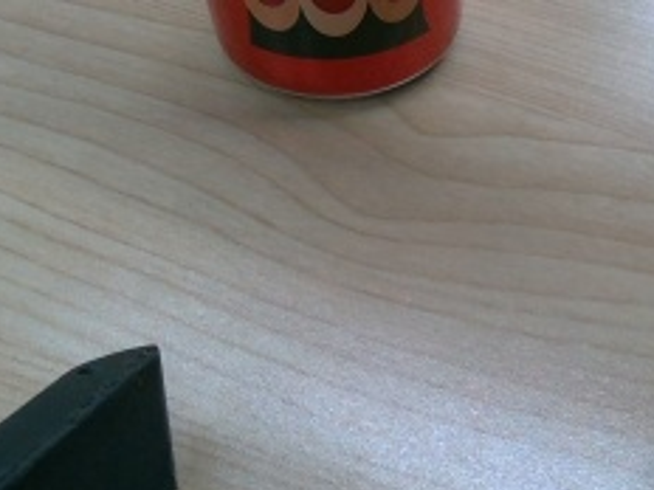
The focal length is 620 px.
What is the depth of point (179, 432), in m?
0.103
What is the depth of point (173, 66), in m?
0.143
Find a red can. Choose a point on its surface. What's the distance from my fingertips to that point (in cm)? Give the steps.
Where the fingertips would meet: at (447, 373), depth ≈ 11.2 cm
Red can: at (319, 49), depth ≈ 12.2 cm
Ahead = object depth - fingertip depth = 12.2 - 11.2 = 1.0 cm
Right of the fingertips ≈ -2.5 cm
Down from the fingertips ≈ -6.4 cm
Straight-line distance = √(ahead² + right² + down²) = √(1.0² + (-2.5)² + (-6.4)²) = 6.9 cm
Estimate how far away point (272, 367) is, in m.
0.108
